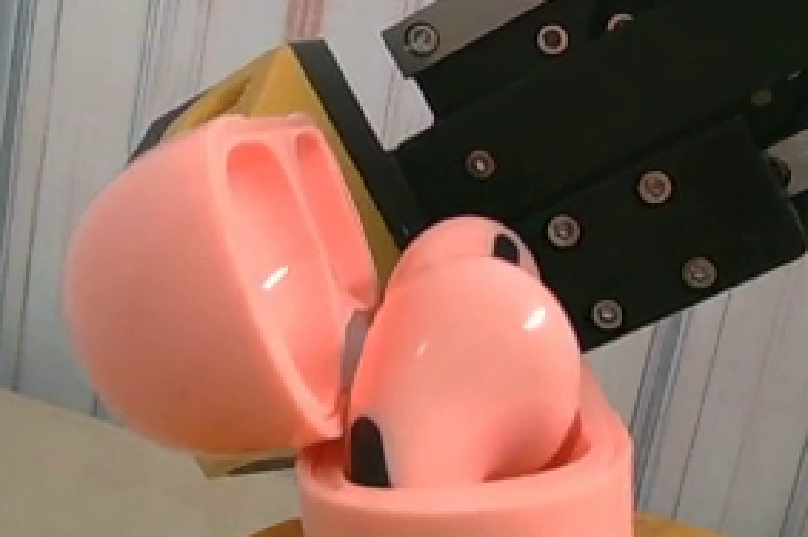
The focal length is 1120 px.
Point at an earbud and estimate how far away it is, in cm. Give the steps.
Pixel: (466, 372)
Opposite edges: (358, 371), (578, 371)
Apparent size = 578 − 358 = 220 px
Actual size ≈ 1.4 cm
Distance = focal length × actual size ÷ apparent size = 1120 × 1.4 ÷ 220 = 7.1 cm
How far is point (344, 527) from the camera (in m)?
0.063
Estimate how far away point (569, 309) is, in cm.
17.9
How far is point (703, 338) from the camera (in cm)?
75.8
